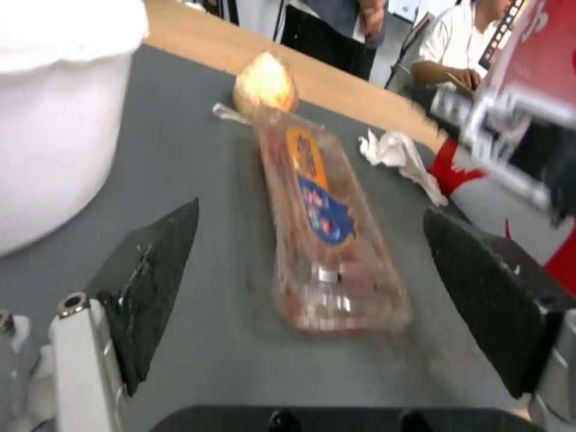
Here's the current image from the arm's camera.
Input: From where this photo was taken, how far away is the surface at (422,189)? Roughly is fine.
Output: 44 centimeters
Input: What is the true 3D distance from the surface at (439,242) to the surface at (234,157)? Roughly is fine.
Output: 23 centimeters
Input: What's the depth to the surface at (291,173)? Roughly is fine.
Output: 25 centimeters
Input: Which object has the greater depth, the surface at (439,242) or the surface at (267,266)?
Output: The surface at (267,266)
Input: If I'm looking through this camera, how far away is the surface at (15,263)? Roughly is fine.
Output: 16 centimeters
Input: Quick one: depth of the surface at (234,157)? Roughly is fine.
Output: 31 centimeters
Input: What's the depth of the surface at (20,150) in this frame? Roughly is fine.
Output: 13 centimeters
